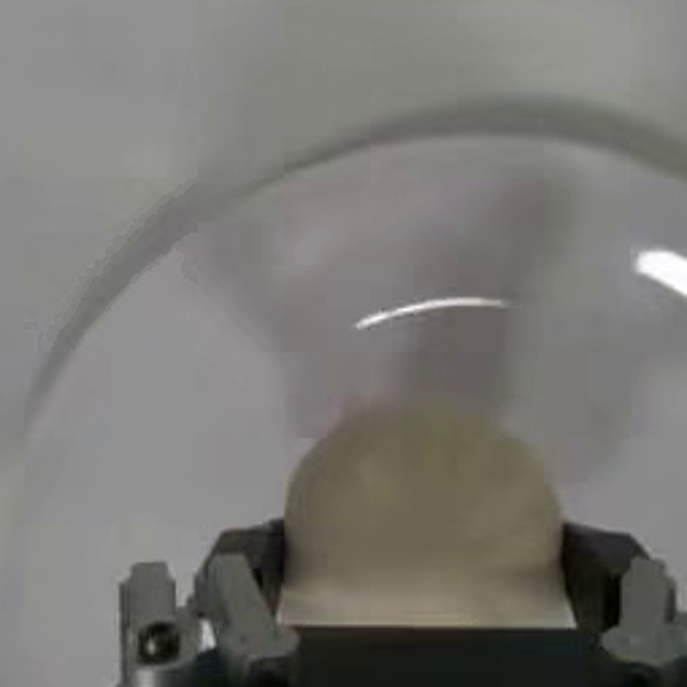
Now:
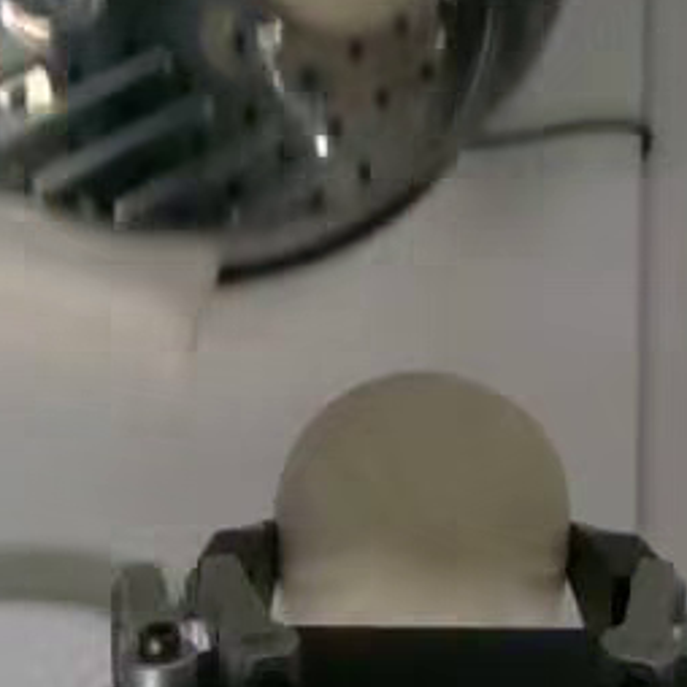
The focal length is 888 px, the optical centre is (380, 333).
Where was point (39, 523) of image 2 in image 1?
[604, 100]
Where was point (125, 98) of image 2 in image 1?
out of view
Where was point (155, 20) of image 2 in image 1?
out of view
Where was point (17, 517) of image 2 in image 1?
[576, 87]
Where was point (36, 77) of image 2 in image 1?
out of view
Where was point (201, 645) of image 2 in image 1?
on the gripper
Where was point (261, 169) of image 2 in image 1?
out of view
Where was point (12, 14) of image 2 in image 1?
out of view
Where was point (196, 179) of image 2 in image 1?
out of view
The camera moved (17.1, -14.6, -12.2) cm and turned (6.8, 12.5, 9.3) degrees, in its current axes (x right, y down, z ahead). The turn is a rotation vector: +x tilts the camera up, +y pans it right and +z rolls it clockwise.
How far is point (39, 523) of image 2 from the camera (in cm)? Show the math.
Match in image 1: (604, 100)
Lens distortion: small
Corrected for the turn = (604, 100) rotated by (-6.8, -12.5, -9.3) degrees = (373, 198)
Disparity in x = 373 - 39 = 334 px
Pixels from centre = 373 - 380 = -7 px
Depth = (focal length · move right - pixels from centre · move ahead) / disparity = (888 · 17.1 - (-7) · (-12.2)) / 334 = (15184.8 - 85.4) / 334 = 15099.4 / 334 = 45.2 cm
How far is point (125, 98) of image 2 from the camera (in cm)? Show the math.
Match in image 1: out of view, so can't triangulate
Depth ≈ 35.1 cm
